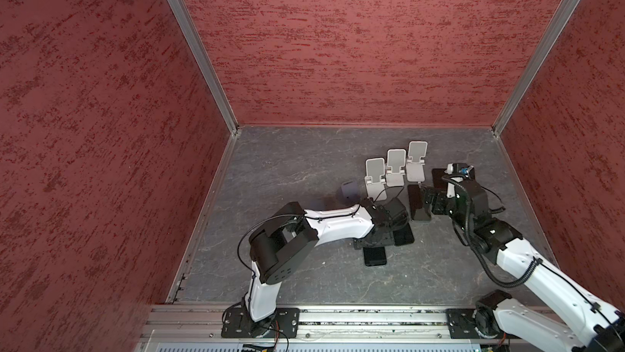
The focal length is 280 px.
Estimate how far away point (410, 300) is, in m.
0.797
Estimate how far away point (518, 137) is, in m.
1.136
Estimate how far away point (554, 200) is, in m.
0.928
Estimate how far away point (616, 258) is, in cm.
71.1
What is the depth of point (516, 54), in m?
0.995
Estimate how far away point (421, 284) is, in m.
0.828
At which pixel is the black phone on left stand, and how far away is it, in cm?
(413, 204), 98.0 cm
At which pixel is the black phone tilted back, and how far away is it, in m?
(408, 237), 0.904 m
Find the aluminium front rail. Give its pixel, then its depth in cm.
(188, 322), 76.7 cm
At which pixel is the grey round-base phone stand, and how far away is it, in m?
(349, 190), 0.955 m
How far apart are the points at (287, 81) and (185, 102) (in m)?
0.359
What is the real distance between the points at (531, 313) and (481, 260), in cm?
16.7
